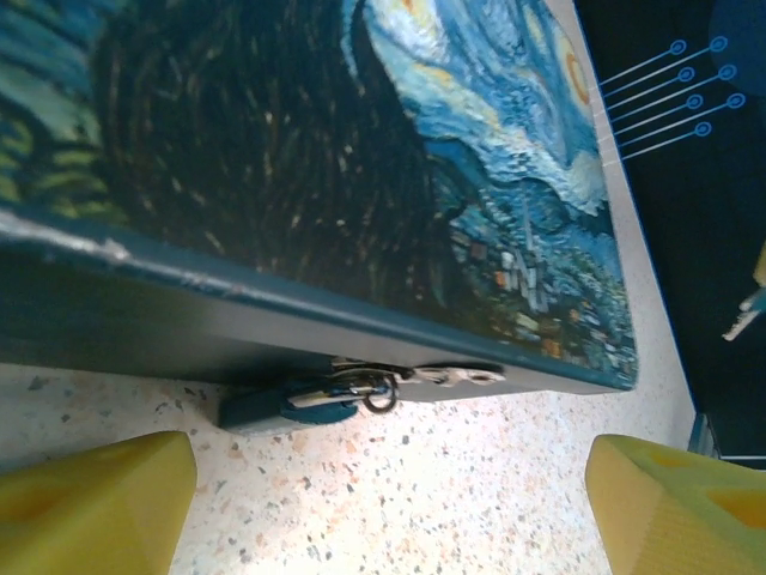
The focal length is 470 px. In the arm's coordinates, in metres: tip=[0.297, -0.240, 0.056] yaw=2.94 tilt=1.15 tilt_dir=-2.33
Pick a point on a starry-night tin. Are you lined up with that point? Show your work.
Starry-night tin: pixel (359, 156)
Going straight down, the gripper lands at: (256, 464)
Error right in the picture: about -0.041 m, ignoring height (the point only appears right of the landing spot because of the viewpoint)
Error up in the picture: about 0.034 m
Picture right, in the arm's axes = (cos(yaw), sin(yaw)) = (cos(2.94), sin(2.94)) = (-0.980, 0.200)
Picture up, in the arm's axes = (-sin(yaw), cos(yaw)) = (-0.200, -0.980)
Move = error right * picture right + error up * picture up = -0.041 * (-0.980, 0.200) + 0.034 * (-0.200, -0.980) = (0.033, -0.042) m
Target = tip + move = (0.297, -0.240) + (0.033, -0.042) = (0.330, -0.282) m
Distance to move = sqrt(0.033^2 + (-0.042)^2) = 0.053 m
Lined up (within 0.02 m)? 0.053 >= 0.02, so no
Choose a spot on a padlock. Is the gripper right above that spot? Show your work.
Padlock: pixel (278, 405)
Going straight down, the gripper lands at: (256, 464)
Error right in the picture: about -0.013 m, ignoring height (the point only appears right of the landing spot because of the viewpoint)
Error up in the picture: about 0.011 m
Picture right, in the arm's axes = (cos(yaw), sin(yaw)) = (cos(2.94), sin(2.94)) = (-0.980, 0.200)
Picture up, in the arm's axes = (-sin(yaw), cos(yaw)) = (-0.200, -0.980)
Move = error right * picture right + error up * picture up = -0.013 * (-0.980, 0.200) + 0.011 * (-0.200, -0.980) = (0.011, -0.013) m
Target = tip + move = (0.297, -0.240) + (0.011, -0.013) = (0.308, -0.253) m
Distance to move = sqrt(0.011^2 + (-0.013)^2) = 0.017 m
Lined up (within 0.02 m)? 0.017 < 0.02, so yes
